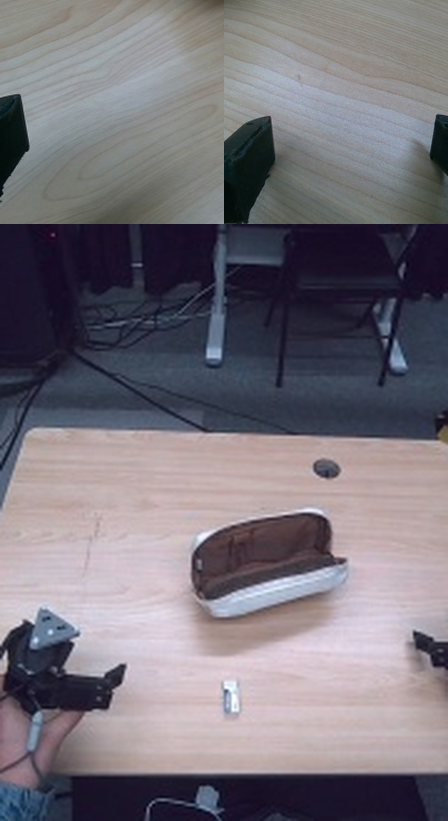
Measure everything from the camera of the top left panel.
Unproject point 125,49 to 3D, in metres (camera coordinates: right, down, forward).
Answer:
(0.011, -0.048, 0.182)

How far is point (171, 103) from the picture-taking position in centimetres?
16.3

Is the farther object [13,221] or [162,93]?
[162,93]

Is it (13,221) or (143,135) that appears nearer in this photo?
(13,221)

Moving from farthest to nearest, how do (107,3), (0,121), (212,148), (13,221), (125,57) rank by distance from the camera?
1. (107,3)
2. (125,57)
3. (212,148)
4. (13,221)
5. (0,121)

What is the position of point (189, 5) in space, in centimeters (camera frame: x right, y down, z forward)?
(6.9, -9.4, 20.7)

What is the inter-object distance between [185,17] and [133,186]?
14.8 centimetres

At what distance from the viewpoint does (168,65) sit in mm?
177

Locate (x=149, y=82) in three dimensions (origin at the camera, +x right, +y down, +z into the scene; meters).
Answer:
(0.027, -0.021, 0.170)

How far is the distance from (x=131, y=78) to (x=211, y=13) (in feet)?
0.34

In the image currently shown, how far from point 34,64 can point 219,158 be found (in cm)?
13.9

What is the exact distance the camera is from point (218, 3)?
0.21 metres

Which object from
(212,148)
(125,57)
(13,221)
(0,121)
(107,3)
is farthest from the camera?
(107,3)

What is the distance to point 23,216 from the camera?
13.0cm

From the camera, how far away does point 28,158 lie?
144 mm

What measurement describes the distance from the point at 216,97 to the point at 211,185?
6.3 centimetres

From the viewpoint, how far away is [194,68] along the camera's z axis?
0.18 meters

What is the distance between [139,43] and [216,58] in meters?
0.06

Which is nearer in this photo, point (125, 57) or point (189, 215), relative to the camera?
point (189, 215)

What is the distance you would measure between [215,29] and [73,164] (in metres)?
0.16

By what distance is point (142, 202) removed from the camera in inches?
5.34

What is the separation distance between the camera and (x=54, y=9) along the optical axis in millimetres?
196

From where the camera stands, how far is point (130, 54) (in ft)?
0.59
